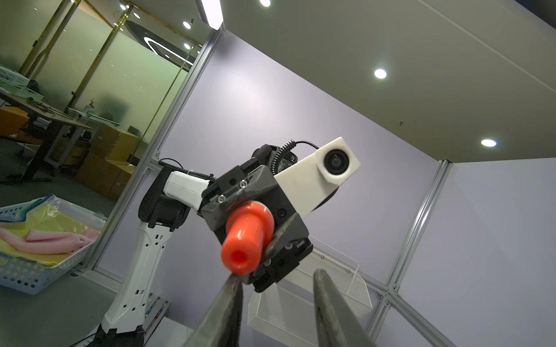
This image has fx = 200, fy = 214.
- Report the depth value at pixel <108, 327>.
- From the look of it, pixel <108, 327> is 39.4 centimetres from the camera.
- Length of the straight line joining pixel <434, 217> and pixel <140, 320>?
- Taking depth into account, pixel <434, 217> and pixel <140, 320> are 96.0 centimetres apart.
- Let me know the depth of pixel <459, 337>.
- Relative to the camera, pixel <459, 337> sits at a depth of 54.8 centimetres.
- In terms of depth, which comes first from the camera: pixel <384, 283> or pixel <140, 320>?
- From the camera's viewpoint, the closer of pixel <384, 283> and pixel <140, 320> is pixel <140, 320>.
